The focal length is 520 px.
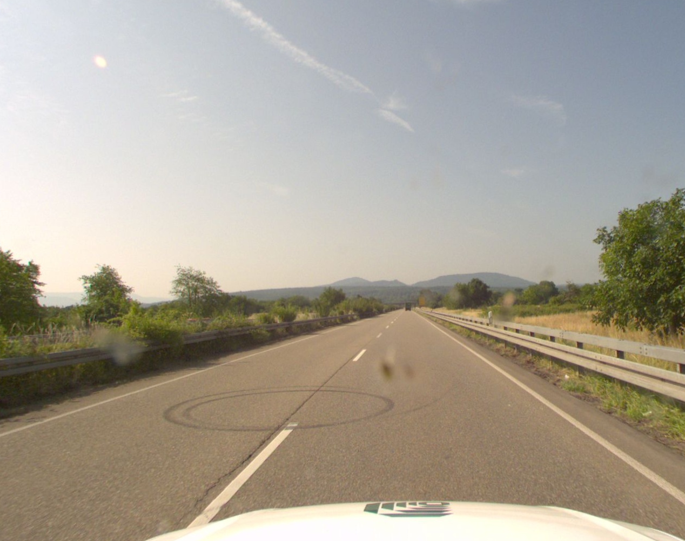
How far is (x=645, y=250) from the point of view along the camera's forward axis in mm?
21846

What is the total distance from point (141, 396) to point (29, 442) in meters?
3.25

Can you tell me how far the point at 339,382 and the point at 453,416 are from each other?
155 inches

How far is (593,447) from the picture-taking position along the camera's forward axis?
5.13 metres

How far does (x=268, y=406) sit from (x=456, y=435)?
3.32 meters

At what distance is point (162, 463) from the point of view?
5428 millimetres

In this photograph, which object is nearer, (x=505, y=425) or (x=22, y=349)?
(x=505, y=425)

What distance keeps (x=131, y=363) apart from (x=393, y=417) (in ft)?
29.9

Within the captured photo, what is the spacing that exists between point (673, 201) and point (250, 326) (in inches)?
772

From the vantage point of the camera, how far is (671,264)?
21.3 metres

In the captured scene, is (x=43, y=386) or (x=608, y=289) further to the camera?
(x=608, y=289)

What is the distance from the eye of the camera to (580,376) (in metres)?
9.94

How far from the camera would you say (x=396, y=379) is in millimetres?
10864

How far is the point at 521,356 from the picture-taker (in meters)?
15.4

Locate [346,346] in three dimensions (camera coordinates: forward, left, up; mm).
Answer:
(20562, -260, -2996)

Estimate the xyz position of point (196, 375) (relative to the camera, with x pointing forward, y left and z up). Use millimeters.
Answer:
(12618, 3332, -2474)

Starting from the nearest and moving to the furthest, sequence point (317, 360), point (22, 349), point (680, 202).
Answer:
point (22, 349), point (317, 360), point (680, 202)

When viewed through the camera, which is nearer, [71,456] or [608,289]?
[71,456]

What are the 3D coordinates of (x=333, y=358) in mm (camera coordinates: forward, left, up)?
(15774, 175, -2648)

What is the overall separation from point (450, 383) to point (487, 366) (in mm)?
3023

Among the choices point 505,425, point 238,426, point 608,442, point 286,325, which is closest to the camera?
point 608,442

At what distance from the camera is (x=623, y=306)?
78.6 ft

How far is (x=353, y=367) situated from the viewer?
13.1 meters
